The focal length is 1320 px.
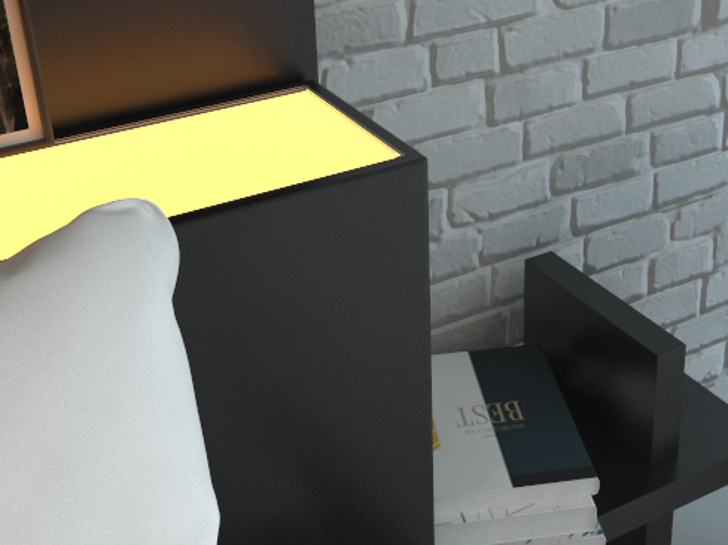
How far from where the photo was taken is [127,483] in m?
0.82

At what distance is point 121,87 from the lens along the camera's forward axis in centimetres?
117

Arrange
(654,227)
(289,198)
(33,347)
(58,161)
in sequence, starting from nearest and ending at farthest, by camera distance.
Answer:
1. (33,347)
2. (289,198)
3. (58,161)
4. (654,227)

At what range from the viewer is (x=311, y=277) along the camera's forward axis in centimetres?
108

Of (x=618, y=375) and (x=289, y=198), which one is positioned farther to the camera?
(x=618, y=375)

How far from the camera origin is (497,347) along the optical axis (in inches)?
64.7

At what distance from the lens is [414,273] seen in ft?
3.71

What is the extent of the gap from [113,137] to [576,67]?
604 mm

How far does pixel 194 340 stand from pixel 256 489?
0.17m

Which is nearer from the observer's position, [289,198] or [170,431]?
[170,431]

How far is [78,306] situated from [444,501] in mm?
592

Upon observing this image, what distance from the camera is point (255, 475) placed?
1.14 metres

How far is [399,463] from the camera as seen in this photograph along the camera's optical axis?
3.99 ft

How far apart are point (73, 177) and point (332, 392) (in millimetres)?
279

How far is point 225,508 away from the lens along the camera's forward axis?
3.74ft

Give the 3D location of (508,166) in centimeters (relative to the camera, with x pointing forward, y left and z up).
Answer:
(153, -17, 12)

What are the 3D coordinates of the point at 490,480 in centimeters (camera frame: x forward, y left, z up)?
(135, -13, -21)

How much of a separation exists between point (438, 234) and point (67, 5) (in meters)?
0.55

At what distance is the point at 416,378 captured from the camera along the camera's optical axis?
46.6 inches

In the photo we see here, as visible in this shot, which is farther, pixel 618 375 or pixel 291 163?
pixel 618 375

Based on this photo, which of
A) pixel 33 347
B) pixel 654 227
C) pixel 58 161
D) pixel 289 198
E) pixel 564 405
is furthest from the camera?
pixel 654 227

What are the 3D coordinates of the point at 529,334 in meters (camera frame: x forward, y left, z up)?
(1.62, -0.20, -0.08)

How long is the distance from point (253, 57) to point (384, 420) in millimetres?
353
